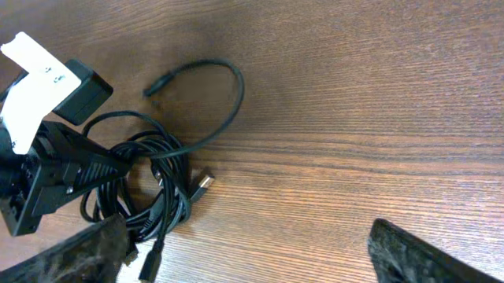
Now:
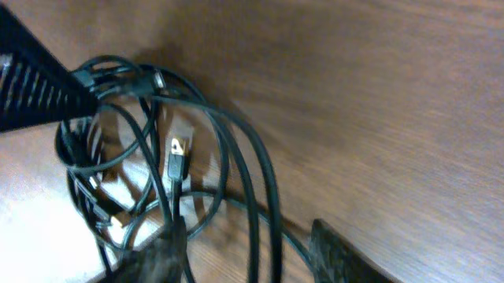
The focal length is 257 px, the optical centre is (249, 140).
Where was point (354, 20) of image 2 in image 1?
[192, 25]
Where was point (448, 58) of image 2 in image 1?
[233, 24]
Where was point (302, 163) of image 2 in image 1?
[189, 105]
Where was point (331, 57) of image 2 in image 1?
[187, 47]
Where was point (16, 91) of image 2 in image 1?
moved
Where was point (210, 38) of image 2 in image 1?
[129, 65]
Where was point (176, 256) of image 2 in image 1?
on the gripper
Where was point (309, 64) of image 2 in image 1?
[179, 54]
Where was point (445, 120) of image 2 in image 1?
[242, 51]
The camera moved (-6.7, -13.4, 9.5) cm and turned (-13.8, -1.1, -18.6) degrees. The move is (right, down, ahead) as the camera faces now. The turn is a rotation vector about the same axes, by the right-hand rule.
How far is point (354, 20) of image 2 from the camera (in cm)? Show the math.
Same point in image 1: (192, 25)
Lens distortion: small
Without the rotation = (192, 25) rotated by (13.8, 1.1, 18.6) degrees = (245, -73)
Shift in x = 245 − 354 = -109 px
Pixels from centre = 245 − 249 = -4 px
Depth = (focal length × move right − pixels from centre × move ahead) ÷ shift = (257 × (-6.7) − (-4) × 9.5) ÷ (-109) = (-1721.9 − (-38)) ÷ (-109) = -1683.9 ÷ (-109) = 15.4 cm
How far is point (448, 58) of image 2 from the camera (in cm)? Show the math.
Same point in image 1: (233, 24)
Lens distortion: small
Without the rotation = (233, 24) rotated by (13.8, 1.1, 18.6) degrees = (291, -58)
Shift in x = 291 − 448 = -157 px
Pixels from centre = 291 − 249 = 42 px
Depth = (focal length × move right − pixels from centre × move ahead) ÷ shift = (257 × (-6.7) − 42 × 9.5) ÷ (-157) = (-1721.9 − 399) ÷ (-157) = -2120.9 ÷ (-157) = 13.5 cm
